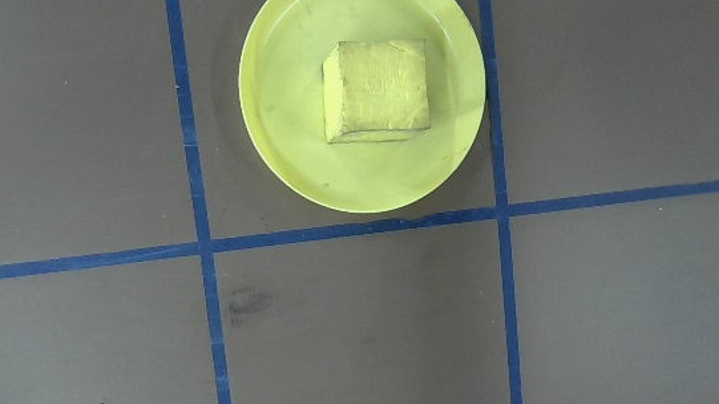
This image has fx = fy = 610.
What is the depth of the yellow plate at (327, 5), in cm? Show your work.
Real size: about 18.3 cm
Opposite edges: (239, 89), (484, 89)
Size in pixels = 484 - 239 = 245 px
Distance = focal length * real size / size in pixels = 610 * 18.3 / 245 = 45.6 cm
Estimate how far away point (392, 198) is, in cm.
46.5
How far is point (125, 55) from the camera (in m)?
0.45
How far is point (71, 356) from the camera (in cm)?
46.4
